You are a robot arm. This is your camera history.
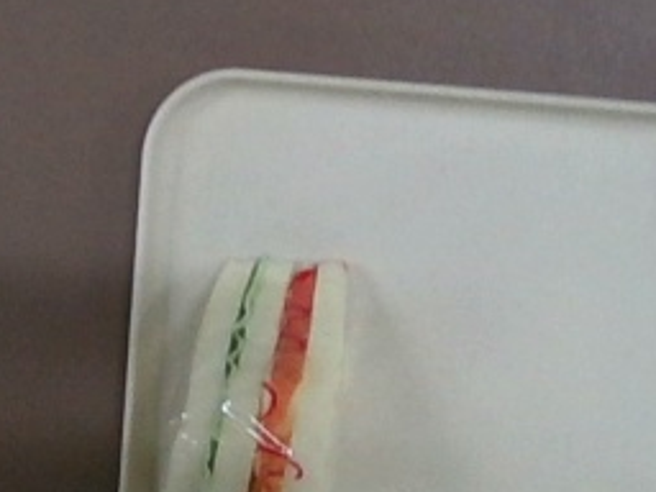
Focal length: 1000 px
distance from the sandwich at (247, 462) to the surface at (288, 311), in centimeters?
Approximately 5.6 cm
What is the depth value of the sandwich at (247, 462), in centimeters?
Approximately 34.7 cm
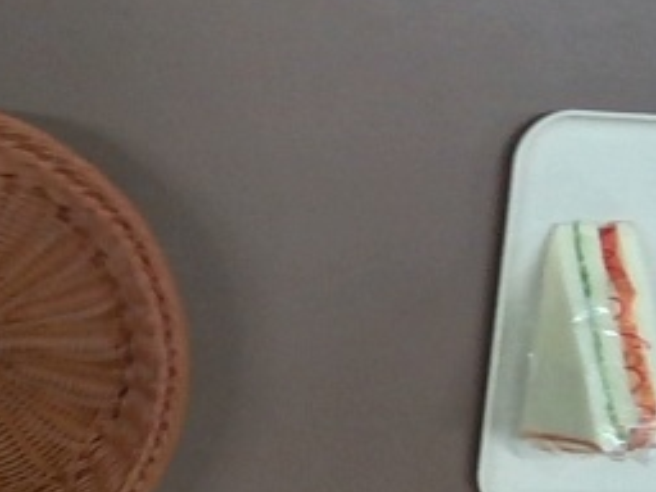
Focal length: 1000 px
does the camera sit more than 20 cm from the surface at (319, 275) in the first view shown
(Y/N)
Y
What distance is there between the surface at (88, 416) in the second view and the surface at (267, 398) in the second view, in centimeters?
Approximately 11.2 cm
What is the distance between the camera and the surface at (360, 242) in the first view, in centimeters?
Approximately 37.1 cm
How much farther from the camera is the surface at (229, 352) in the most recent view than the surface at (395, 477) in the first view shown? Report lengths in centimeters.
23.8 cm
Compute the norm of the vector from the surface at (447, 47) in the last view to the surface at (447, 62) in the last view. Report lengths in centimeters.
Approximately 0.9 cm
